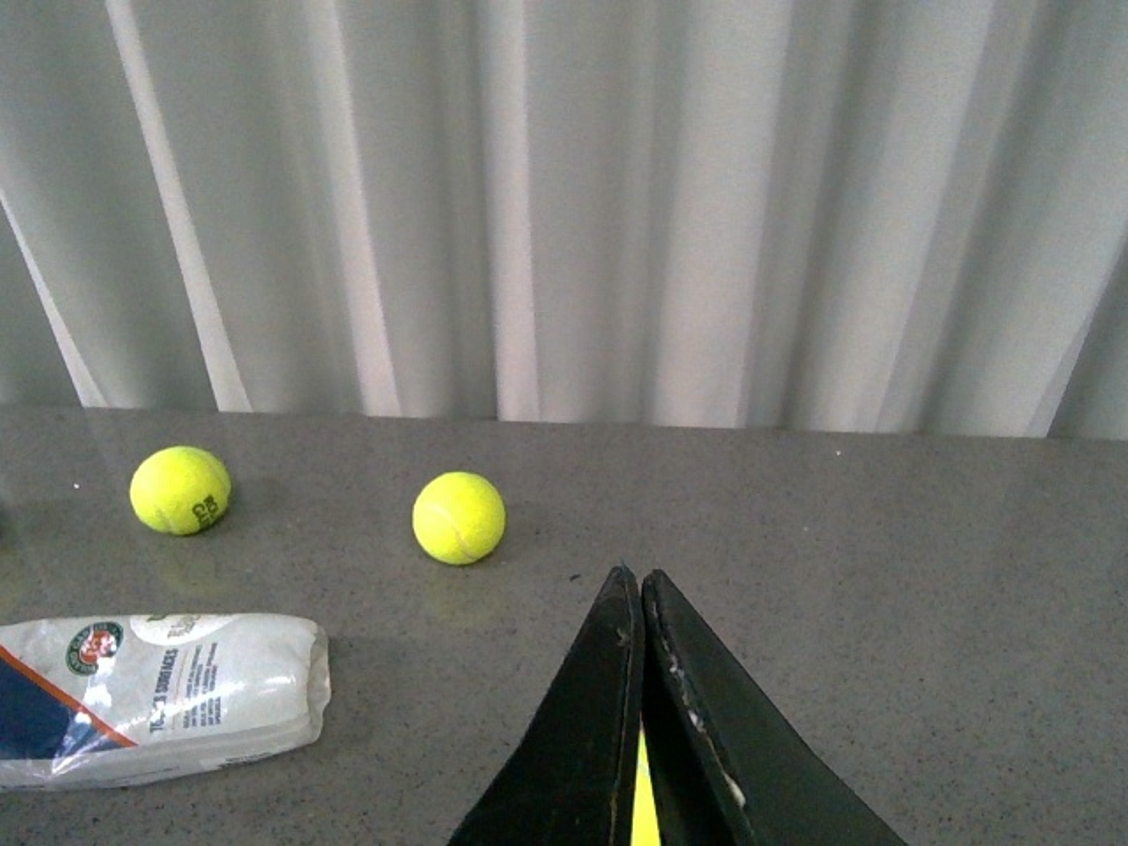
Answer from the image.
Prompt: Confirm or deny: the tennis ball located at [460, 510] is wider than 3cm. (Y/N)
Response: Y

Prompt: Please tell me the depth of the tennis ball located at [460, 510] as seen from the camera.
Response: Somewhere near 50.7cm.

